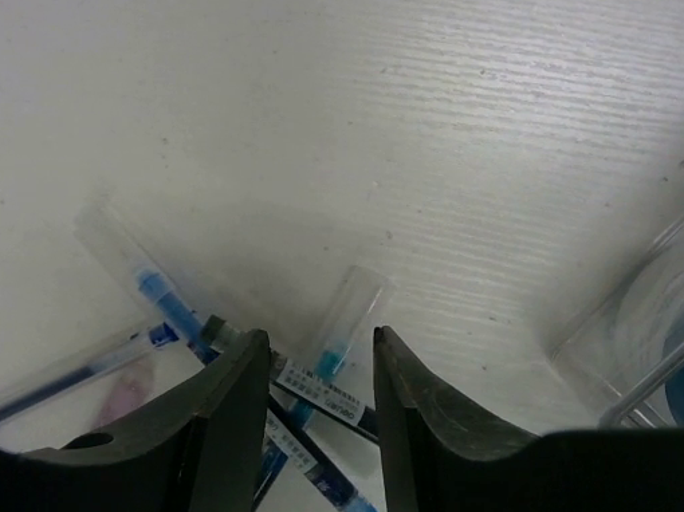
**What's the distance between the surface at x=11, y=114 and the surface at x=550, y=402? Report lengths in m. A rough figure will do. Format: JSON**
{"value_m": 0.21}

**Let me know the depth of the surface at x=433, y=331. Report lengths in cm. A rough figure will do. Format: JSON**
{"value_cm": 18}

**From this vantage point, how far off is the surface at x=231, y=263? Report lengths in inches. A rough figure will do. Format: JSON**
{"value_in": 7}

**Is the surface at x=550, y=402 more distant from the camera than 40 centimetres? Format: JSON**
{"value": false}

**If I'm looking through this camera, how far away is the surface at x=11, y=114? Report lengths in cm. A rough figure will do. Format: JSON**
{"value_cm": 18}

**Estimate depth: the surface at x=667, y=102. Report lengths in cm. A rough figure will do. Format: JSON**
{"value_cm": 17}

